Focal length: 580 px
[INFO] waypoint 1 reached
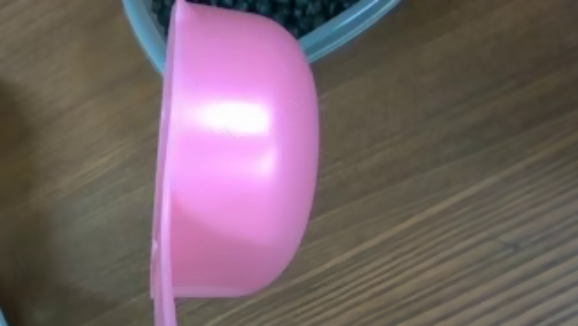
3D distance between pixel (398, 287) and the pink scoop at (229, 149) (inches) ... 11.3
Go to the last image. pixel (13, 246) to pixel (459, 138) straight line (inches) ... 11.6
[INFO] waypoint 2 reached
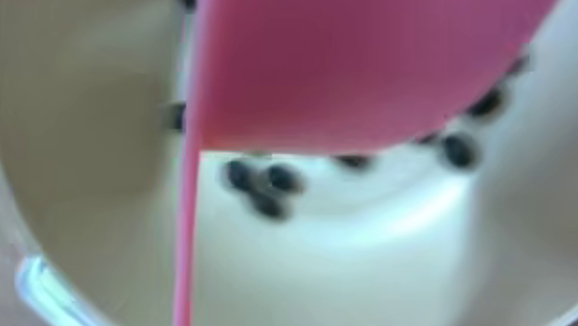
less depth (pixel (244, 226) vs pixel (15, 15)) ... pixel (15, 15)
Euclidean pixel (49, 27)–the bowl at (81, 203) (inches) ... 2.1
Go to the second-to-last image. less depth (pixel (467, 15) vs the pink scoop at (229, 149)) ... pink scoop at (229, 149)
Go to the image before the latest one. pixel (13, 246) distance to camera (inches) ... 14.5
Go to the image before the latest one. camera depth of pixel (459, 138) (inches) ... 14.7
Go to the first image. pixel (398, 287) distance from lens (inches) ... 14.1
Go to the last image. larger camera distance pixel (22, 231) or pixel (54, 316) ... pixel (54, 316)
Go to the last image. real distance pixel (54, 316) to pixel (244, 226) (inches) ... 4.3
